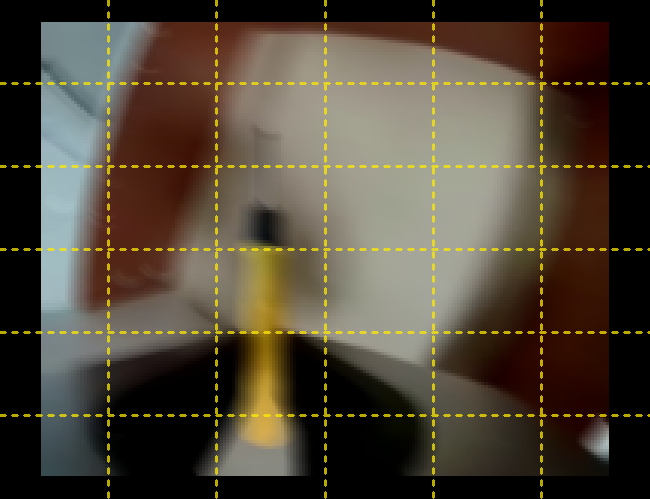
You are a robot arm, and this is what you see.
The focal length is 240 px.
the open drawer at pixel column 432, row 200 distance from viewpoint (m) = 0.151
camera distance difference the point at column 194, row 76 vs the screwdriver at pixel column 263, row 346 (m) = 0.025
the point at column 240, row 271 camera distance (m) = 0.182
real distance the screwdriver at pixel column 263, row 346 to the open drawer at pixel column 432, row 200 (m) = 0.129
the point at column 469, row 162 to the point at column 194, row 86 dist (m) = 0.196
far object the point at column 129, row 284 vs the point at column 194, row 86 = point at column 129, row 284
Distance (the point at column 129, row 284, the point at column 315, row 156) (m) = 0.179
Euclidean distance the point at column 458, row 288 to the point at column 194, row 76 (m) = 0.229
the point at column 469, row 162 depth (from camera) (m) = 0.144
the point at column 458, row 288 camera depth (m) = 0.151
